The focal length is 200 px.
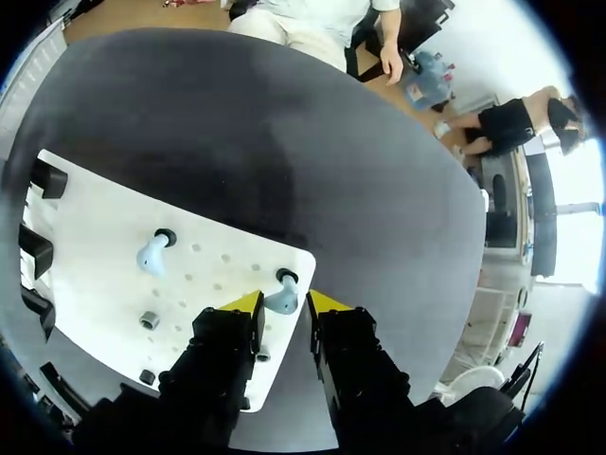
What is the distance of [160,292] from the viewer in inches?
4.16

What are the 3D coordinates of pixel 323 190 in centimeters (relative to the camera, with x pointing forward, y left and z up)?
(15.0, -2.4, 2.4)

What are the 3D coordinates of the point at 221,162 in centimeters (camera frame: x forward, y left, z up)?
(12.9, 4.9, 4.0)

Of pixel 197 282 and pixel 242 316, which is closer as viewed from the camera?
pixel 242 316

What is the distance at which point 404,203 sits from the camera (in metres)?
0.18

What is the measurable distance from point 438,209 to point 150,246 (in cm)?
27.7

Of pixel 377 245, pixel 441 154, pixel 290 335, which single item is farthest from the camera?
pixel 441 154

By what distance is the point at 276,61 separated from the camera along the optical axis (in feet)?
0.48

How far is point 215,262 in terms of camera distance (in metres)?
0.12

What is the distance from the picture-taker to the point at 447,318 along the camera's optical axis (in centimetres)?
20.7

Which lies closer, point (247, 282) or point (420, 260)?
point (247, 282)

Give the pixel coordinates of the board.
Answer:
[103, 294]

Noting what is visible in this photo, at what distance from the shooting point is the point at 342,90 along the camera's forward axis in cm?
16.4

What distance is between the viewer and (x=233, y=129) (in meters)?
0.13

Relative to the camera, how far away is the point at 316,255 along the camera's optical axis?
5.73 inches

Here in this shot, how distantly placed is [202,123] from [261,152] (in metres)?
0.05

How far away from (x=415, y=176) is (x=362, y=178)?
0.08 meters

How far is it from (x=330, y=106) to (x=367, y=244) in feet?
0.41

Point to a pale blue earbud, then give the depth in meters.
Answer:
[281,298], 0.099 meters
